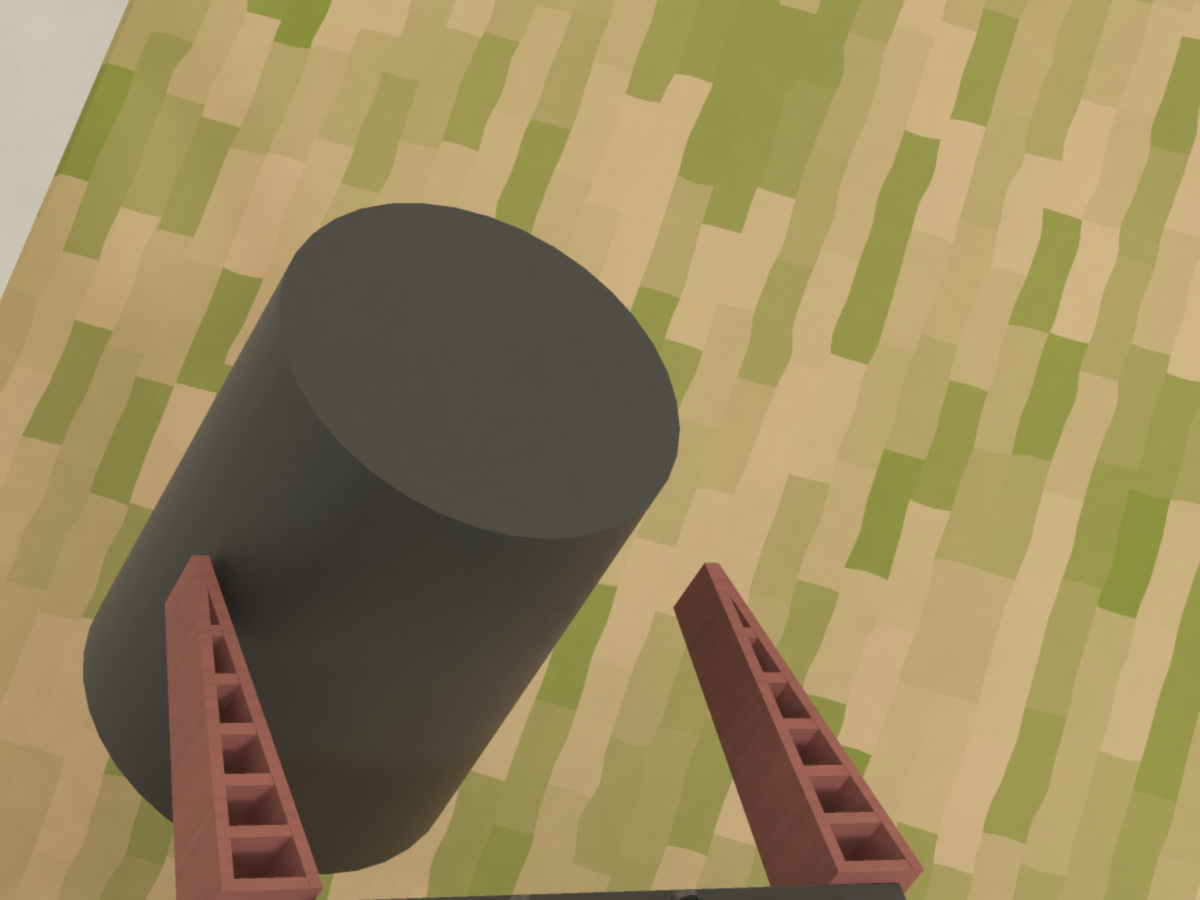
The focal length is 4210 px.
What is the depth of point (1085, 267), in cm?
93.3
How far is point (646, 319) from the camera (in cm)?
92.9
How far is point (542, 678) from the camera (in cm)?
89.3
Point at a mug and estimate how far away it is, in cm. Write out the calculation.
Position in the image: (394, 513)
Edges: (273, 742), (549, 244)
Span in the image = √((549 − 273)² + (742 − 244)²) = 569 px
Real span ≈ 10.4 cm
Depth = focal length × real span / span in the image = 4210 × 10.4 / 569 = 76.9 cm
